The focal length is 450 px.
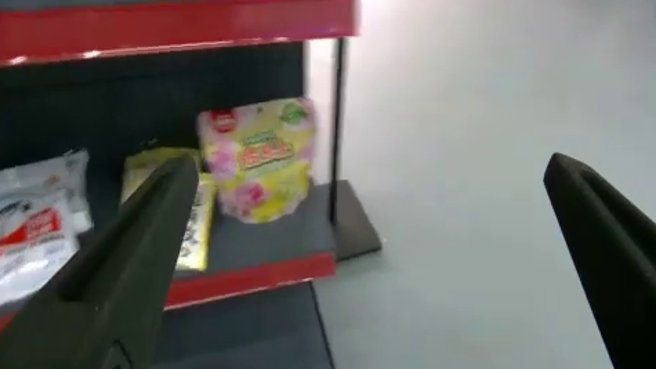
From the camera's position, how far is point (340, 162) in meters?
1.577

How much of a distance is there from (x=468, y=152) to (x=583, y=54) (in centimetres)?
102.3

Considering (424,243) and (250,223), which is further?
(424,243)

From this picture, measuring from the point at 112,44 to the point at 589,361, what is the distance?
1271 millimetres

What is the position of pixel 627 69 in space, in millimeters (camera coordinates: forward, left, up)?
(2130, -1413, 539)

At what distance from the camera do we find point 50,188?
2.429 ft

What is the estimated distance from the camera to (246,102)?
86.1cm

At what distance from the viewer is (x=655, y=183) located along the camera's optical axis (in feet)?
5.365

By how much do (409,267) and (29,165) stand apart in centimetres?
94.7

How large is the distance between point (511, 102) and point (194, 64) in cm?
147.8

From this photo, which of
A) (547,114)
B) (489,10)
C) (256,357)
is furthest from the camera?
(489,10)

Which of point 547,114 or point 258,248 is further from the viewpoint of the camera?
point 547,114

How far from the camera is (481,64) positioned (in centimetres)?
205.2

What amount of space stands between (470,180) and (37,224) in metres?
1.274

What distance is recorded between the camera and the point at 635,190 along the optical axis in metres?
1.597

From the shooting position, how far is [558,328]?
1.207 m

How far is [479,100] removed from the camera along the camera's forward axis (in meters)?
1.877

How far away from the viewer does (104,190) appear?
0.812m

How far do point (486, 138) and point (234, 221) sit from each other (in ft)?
4.075

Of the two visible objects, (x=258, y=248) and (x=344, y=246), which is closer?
(x=258, y=248)

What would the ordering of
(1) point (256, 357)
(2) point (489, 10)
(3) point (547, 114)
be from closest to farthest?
(1) point (256, 357)
(3) point (547, 114)
(2) point (489, 10)

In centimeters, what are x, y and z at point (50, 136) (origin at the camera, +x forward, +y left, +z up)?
(80.4, 48.1, 8.3)

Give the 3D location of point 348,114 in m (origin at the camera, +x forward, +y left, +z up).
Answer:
(1.752, -0.083, 0.266)
